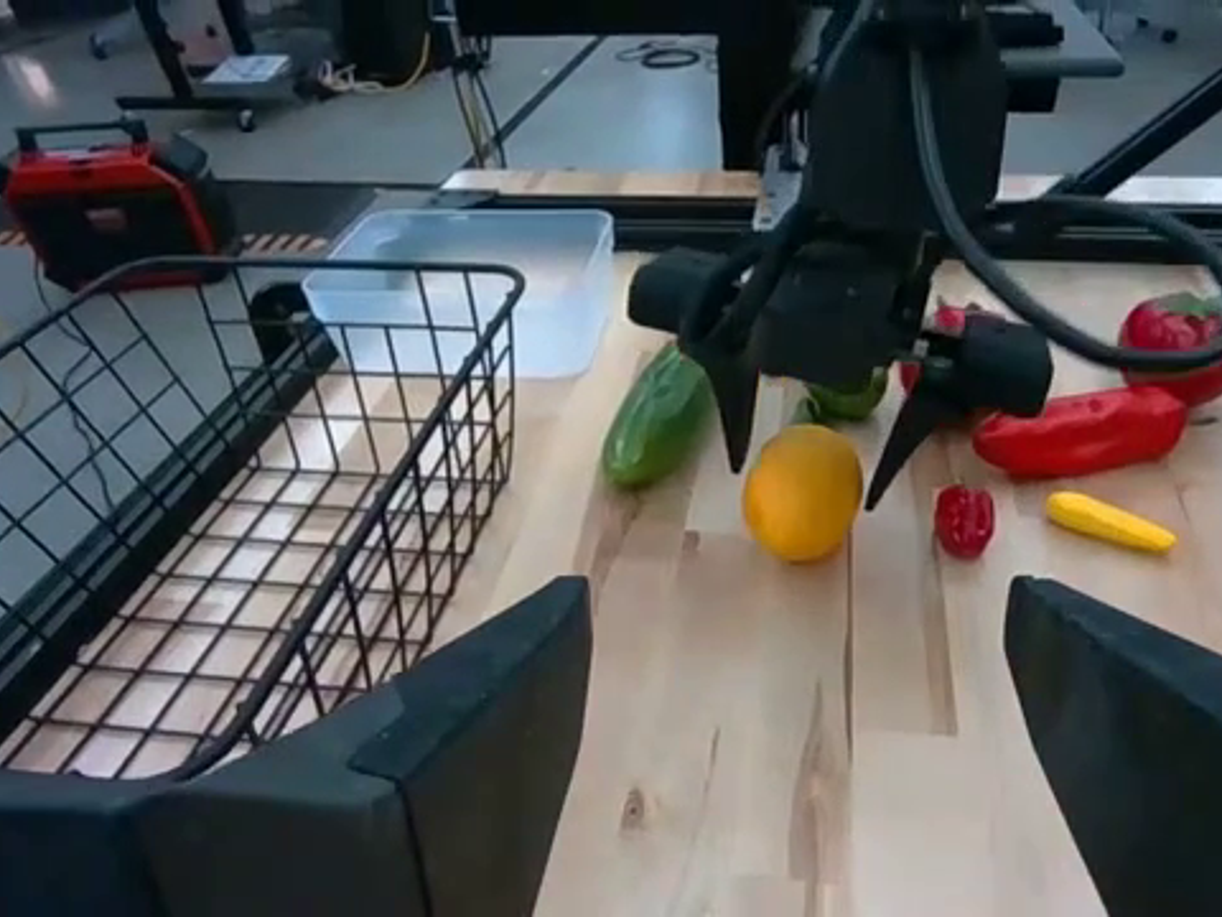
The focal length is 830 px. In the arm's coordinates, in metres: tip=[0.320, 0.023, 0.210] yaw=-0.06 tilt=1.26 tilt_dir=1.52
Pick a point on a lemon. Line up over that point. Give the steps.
Lemon: at (803, 492)
Where the gripper would land: below the picture
Error right in the picture ≈ 0.021 m
Error up in the picture ≈ 0.226 m
Picture right, in the arm's axes = (cos(yaw), sin(yaw)) = (cos(-0.06), sin(-0.06)) = (0.998, -0.060)
Picture up, in the arm's axes = (-sin(yaw), cos(yaw)) = (0.060, 0.998)
Move = error right * picture right + error up * picture up = 0.021 * (0.998, -0.060) + 0.226 * (0.060, 0.998) = (0.035, 0.224) m
Goal = tip + move = (0.320, 0.023) + (0.035, 0.224) = (0.355, 0.247) m
Length of the move = sqrt(0.035^2 + 0.224^2) = 0.227 m
Lined up to begin with (within 0.02 m)? 0.227 >= 0.02, so no
